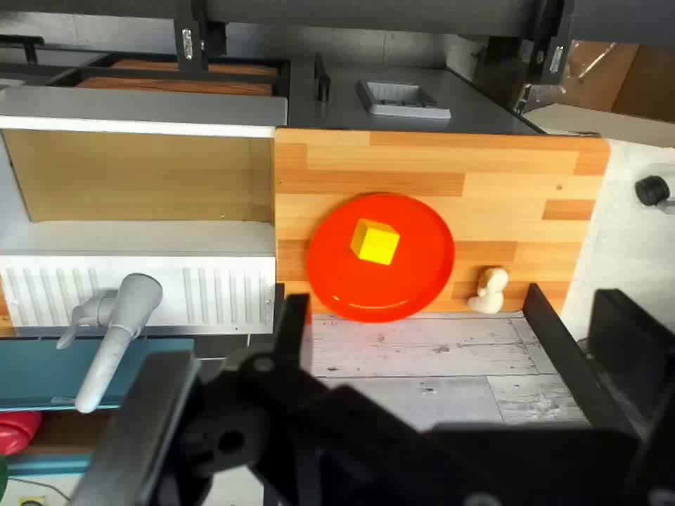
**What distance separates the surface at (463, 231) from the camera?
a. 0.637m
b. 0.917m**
a

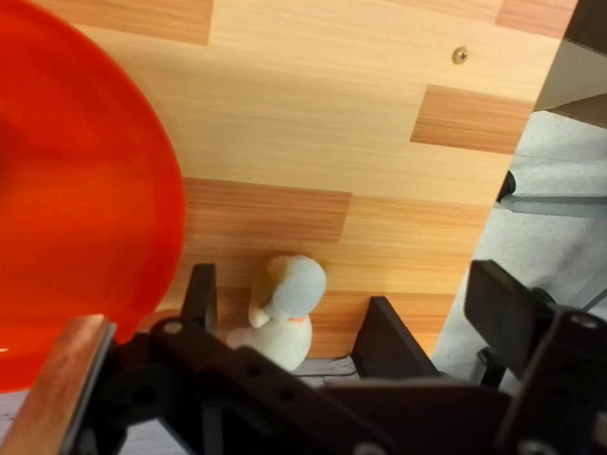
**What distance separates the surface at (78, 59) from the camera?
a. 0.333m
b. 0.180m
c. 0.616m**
b

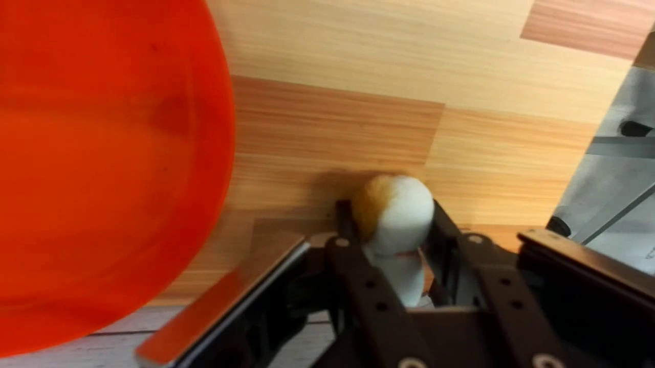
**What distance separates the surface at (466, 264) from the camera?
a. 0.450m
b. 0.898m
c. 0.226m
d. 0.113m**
d

